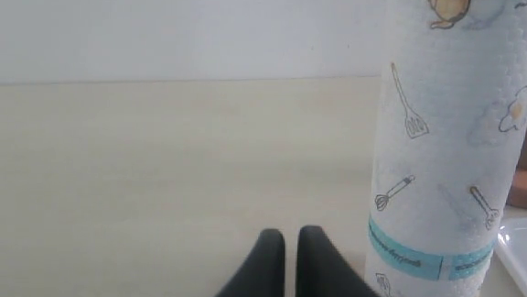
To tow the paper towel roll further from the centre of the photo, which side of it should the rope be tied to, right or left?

right

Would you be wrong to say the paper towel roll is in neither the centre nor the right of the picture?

yes

